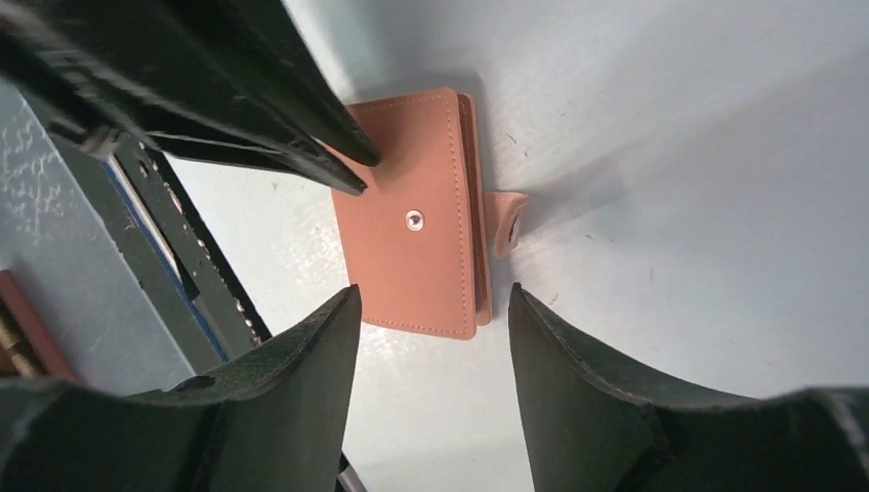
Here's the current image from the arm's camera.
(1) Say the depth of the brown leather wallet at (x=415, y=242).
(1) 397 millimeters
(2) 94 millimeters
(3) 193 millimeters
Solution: 3
